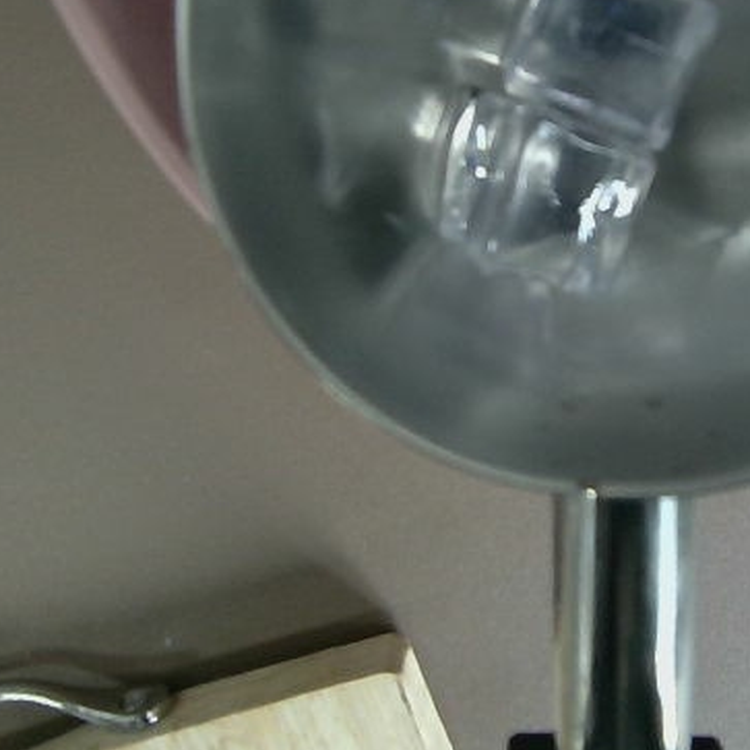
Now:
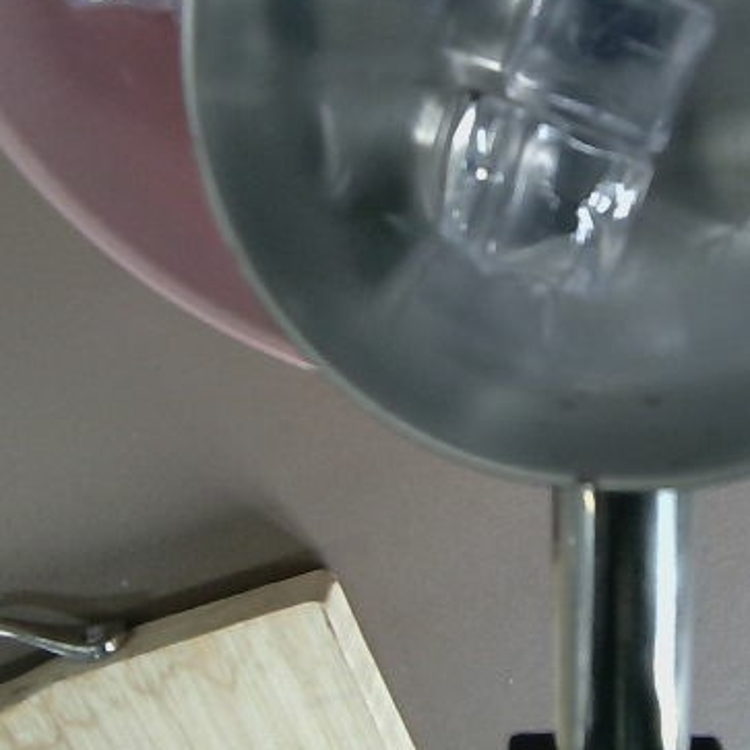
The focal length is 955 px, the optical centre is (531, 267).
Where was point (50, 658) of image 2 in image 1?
[79, 725]
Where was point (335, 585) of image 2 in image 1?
[409, 652]
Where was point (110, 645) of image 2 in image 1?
[152, 714]
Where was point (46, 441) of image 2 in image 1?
[86, 480]
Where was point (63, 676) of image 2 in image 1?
[97, 749]
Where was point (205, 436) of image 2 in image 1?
[268, 480]
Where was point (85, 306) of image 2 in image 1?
[139, 329]
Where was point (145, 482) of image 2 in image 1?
[197, 529]
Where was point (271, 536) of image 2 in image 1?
[336, 593]
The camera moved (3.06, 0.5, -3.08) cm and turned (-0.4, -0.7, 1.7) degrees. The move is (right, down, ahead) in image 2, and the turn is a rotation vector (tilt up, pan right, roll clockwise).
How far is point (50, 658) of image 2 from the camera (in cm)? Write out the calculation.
In image 1: (79, 725)
Lens distortion: small
With the camera's turn undone = (79, 725) rotated by (0.4, 0.7, -1.7) degrees = (108, 727)
Parallax in y = 727 - 658 = 69 px
Pixels from centre = 727 - 267 = 460 px
Depth = (focal length * move down - pixels from centre * move ahead) / parallax = (955 * 0.5 - 460 * (-3.08)) / 69 = (477.5 - (-1416.8)) / 69 = 1894.3 / 69 = 27.5 cm
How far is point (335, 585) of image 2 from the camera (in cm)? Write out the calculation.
In image 1: (409, 652)
Lens distortion: small
With the camera's turn undone = (409, 652) rotated by (0.4, 0.7, -1.7) degrees = (432, 647)
Parallax in x = 432 - 335 = 97 px
Pixels from centre = 432 - 531 = -99 px
Depth = (focal length * move right - pixels from centre * move ahead) / parallax = (955 * 3.06 - (-99) * (-3.08)) / 97 = (2922.3 - 304.92) / 97 = 2617.38 / 97 = 27.0 cm
